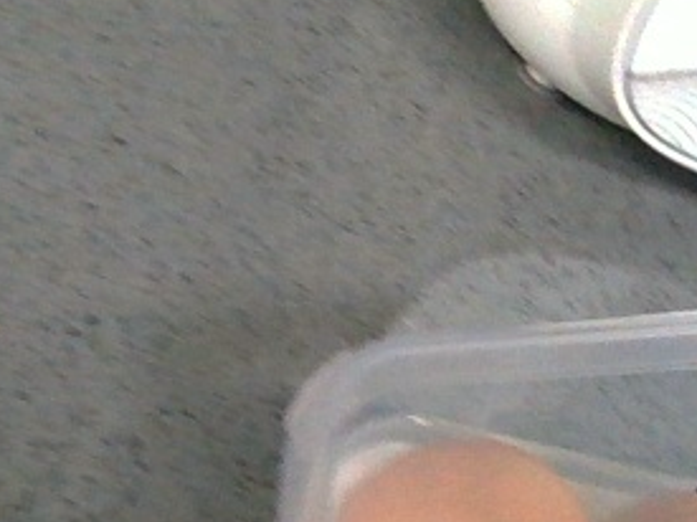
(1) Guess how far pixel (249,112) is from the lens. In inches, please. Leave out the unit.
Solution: 10.9
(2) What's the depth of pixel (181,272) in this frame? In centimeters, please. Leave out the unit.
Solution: 23.7
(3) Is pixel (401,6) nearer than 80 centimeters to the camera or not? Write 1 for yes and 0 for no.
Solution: 1
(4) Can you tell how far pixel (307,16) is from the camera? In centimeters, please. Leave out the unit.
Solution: 31.3
